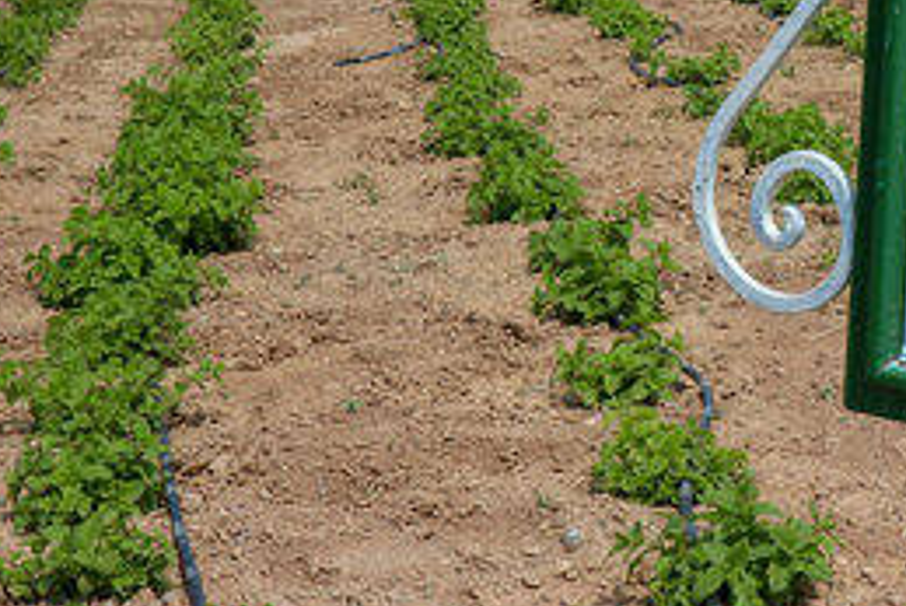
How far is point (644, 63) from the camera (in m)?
9.41
